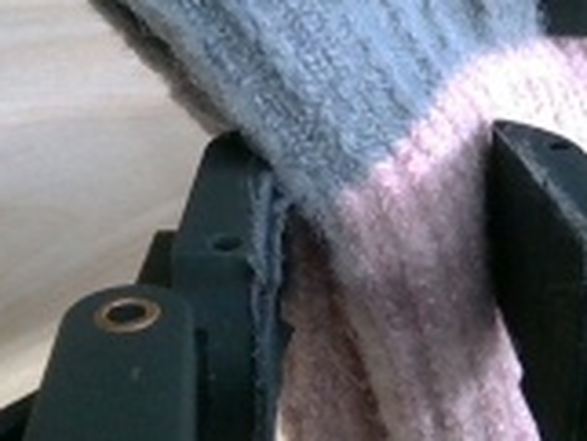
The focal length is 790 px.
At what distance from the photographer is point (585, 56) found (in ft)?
0.374

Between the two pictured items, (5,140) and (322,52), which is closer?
(322,52)

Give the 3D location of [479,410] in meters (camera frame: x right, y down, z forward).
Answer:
(0.022, 0.022, 0.095)

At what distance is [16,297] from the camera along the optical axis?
0.206 metres

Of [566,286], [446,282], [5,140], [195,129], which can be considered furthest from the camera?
[195,129]

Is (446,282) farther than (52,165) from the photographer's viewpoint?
No

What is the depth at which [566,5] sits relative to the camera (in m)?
0.103

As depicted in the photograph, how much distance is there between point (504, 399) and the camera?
9.9cm

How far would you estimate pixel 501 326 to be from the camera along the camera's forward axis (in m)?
0.100

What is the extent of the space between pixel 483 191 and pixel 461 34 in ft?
0.067

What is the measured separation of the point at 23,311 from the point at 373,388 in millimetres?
131

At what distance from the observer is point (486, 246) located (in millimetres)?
98

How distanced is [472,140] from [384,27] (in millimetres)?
18

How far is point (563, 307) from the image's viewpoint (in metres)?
0.076

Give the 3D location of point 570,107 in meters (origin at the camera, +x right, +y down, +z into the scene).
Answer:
(0.040, -0.016, 0.113)

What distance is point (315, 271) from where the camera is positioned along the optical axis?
0.096 m

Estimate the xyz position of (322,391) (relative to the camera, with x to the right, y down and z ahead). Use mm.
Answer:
(4, 20, 98)

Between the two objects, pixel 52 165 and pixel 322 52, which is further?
pixel 52 165

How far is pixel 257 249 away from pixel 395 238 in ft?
0.070

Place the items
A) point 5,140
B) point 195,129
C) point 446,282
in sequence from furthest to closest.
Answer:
point 195,129 → point 5,140 → point 446,282

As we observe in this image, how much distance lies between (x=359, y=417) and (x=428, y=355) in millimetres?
11

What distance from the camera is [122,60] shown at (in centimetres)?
25.2
